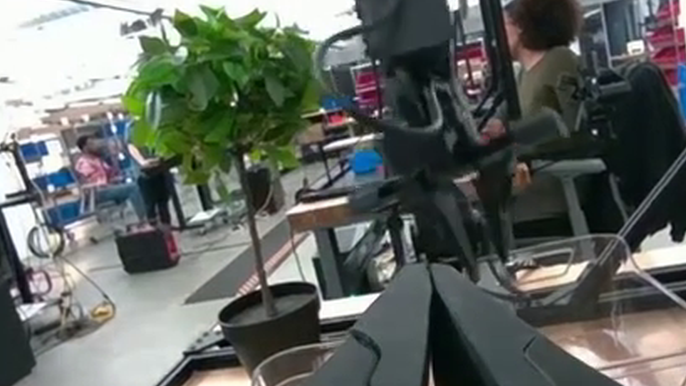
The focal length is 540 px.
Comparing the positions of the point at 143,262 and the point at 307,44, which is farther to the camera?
the point at 143,262

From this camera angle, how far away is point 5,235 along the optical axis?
386.2 cm

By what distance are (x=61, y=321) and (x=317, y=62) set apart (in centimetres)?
396.8

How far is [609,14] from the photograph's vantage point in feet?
15.33

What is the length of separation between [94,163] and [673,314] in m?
5.18

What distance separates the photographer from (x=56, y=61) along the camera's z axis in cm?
506.7

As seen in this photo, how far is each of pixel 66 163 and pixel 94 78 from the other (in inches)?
34.64

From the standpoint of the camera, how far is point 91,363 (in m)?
3.15

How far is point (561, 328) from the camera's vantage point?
607 millimetres

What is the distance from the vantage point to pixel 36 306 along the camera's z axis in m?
3.99

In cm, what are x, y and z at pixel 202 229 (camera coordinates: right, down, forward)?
(-141.9, 36.7, 565.8)

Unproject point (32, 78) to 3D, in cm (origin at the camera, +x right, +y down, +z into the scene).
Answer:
(-269.1, -100.1, 493.7)

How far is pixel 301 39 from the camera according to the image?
0.59 metres

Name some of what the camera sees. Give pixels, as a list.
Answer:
- person (542,42)

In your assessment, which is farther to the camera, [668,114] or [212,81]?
[668,114]

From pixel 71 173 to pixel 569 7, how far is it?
4609mm

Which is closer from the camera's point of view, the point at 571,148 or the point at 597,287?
the point at 597,287

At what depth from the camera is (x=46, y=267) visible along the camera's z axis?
4377 mm
